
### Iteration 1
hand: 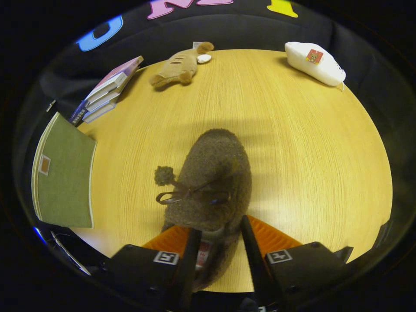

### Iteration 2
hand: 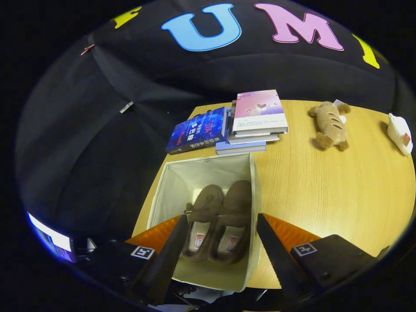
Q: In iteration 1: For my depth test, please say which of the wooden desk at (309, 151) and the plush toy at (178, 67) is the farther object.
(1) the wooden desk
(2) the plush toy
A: (2) the plush toy
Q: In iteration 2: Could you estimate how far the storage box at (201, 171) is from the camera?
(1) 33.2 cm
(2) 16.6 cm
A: (1) 33.2 cm
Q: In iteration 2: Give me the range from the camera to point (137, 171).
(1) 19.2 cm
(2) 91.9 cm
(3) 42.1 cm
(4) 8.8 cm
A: (2) 91.9 cm
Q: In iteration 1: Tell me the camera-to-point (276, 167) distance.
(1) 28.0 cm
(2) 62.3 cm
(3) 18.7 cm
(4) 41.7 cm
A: (3) 18.7 cm
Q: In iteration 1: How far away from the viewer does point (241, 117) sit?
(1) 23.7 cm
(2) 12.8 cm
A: (1) 23.7 cm
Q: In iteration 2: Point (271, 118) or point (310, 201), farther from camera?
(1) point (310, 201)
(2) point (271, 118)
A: (2) point (271, 118)
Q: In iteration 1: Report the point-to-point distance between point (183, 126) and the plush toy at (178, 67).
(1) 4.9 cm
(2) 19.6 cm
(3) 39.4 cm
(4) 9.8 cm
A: (2) 19.6 cm
